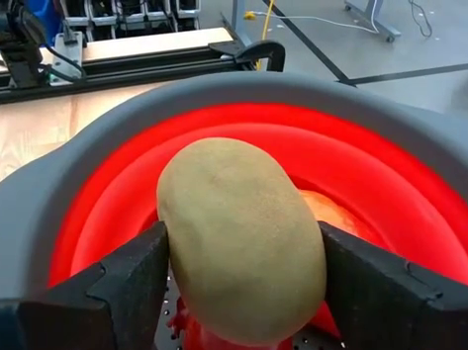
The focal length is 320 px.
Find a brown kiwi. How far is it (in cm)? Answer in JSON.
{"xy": [241, 251], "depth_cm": 8.3}
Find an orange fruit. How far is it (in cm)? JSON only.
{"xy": [331, 214], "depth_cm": 15.4}
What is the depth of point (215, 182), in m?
0.095
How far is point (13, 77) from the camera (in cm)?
51.1
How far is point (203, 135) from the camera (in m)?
0.182
